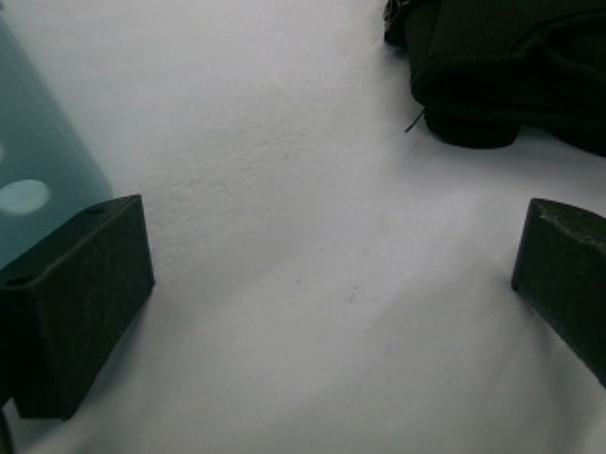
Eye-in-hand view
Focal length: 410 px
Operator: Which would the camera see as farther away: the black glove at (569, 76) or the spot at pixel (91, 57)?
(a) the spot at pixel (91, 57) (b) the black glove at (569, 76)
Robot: a
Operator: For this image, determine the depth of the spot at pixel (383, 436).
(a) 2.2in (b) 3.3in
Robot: b
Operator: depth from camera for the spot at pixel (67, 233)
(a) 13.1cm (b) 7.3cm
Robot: b
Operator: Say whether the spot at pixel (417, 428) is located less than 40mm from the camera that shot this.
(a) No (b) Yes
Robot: a
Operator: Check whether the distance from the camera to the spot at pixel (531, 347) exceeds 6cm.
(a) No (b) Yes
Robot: b
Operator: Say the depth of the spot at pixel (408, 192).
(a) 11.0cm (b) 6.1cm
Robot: a
